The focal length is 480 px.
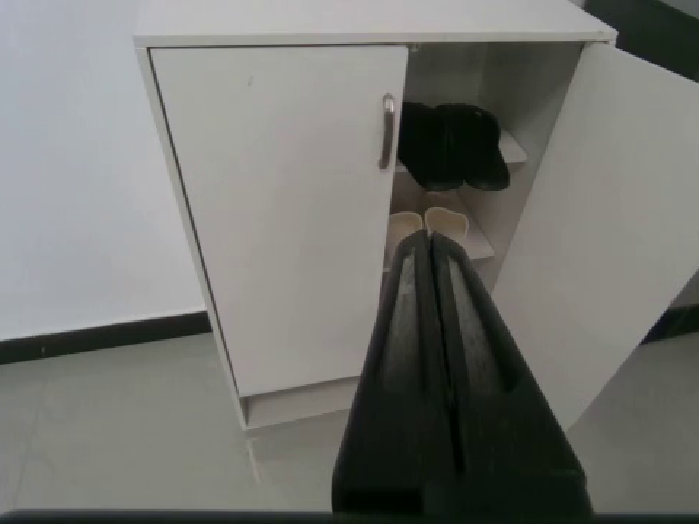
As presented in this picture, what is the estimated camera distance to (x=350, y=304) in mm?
566

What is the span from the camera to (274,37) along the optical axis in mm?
335

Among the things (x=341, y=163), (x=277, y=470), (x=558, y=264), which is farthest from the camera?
(x=277, y=470)

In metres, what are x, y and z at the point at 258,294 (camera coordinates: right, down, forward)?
(-0.096, 0.035, 0.516)

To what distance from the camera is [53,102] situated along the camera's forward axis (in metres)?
0.556

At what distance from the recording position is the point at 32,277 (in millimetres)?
714

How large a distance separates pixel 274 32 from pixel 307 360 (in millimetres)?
410

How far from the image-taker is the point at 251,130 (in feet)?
1.252

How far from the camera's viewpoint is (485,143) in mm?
535

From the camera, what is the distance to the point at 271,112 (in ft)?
1.233

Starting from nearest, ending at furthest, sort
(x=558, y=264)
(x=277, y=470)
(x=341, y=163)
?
(x=341, y=163) → (x=558, y=264) → (x=277, y=470)

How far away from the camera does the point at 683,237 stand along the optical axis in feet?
1.306

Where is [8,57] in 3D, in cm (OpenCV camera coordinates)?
(-35.1, -21.1, 52.1)

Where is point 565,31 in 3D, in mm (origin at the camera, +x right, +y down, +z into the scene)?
(180, -193, 383)

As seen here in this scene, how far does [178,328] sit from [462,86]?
0.602 metres

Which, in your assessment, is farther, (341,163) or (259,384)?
(259,384)

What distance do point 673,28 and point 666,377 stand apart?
2.082 feet

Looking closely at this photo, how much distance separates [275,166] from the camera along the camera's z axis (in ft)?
1.345

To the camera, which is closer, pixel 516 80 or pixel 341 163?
pixel 341 163

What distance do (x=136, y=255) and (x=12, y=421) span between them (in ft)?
1.036

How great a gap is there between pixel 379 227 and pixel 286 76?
18.1 cm

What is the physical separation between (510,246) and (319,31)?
1.305 ft

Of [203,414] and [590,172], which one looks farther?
[203,414]
